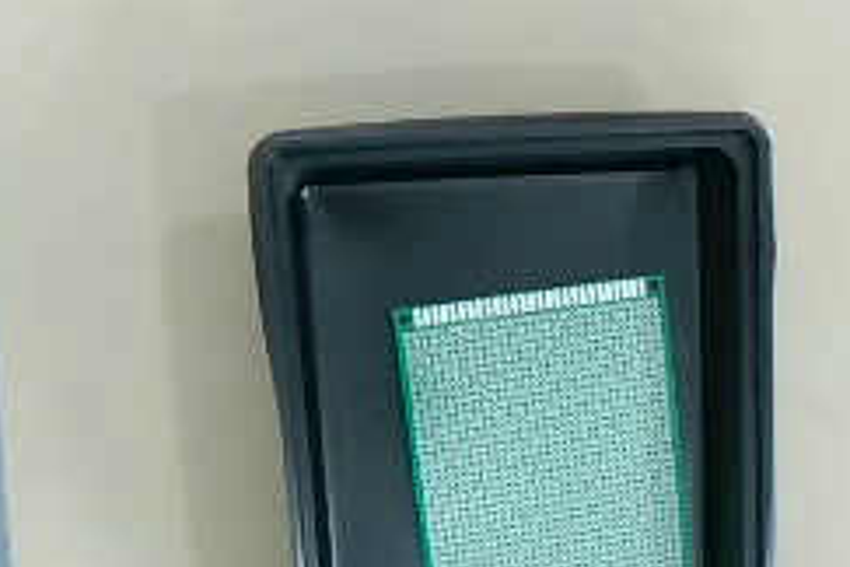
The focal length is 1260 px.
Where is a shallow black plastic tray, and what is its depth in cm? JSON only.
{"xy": [383, 218], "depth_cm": 34.2}
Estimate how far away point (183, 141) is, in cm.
33.7
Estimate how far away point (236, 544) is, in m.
0.358
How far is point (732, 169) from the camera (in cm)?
32.2
